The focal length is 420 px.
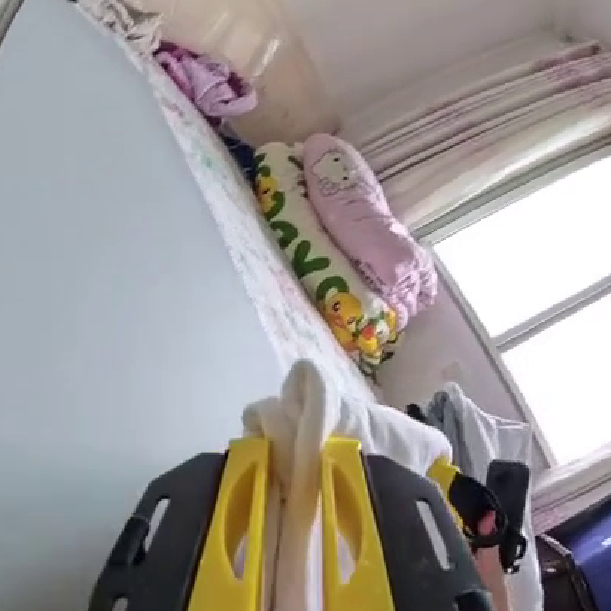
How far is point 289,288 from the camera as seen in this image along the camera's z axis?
115.2 centimetres

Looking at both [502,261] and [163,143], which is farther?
[502,261]

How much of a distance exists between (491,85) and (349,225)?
5.007 ft

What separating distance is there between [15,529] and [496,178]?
8.037 ft

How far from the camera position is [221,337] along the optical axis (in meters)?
0.432

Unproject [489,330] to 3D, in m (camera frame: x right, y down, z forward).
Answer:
(0.951, 0.091, 2.070)

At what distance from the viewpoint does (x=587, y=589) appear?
890 millimetres

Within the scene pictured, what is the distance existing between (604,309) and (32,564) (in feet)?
8.026

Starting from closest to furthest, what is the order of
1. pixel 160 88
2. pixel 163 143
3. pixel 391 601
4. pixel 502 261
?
1. pixel 391 601
2. pixel 163 143
3. pixel 160 88
4. pixel 502 261

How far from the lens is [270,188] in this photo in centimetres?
170.1

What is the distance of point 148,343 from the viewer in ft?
0.962

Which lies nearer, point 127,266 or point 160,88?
point 127,266

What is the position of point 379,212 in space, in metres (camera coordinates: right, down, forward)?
(0.273, -0.356, 1.581)

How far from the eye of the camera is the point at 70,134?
0.404 metres

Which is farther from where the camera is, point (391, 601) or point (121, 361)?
point (121, 361)

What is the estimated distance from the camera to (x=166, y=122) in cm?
95.3

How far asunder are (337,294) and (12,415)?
132.3 centimetres

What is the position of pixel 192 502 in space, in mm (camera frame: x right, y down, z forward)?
(-26, 44, 85)

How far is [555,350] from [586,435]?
1.484 feet

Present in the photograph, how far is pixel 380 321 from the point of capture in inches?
60.71

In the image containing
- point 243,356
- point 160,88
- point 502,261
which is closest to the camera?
point 243,356

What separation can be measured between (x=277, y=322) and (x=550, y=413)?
1707mm

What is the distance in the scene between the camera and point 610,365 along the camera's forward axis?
179.4 cm
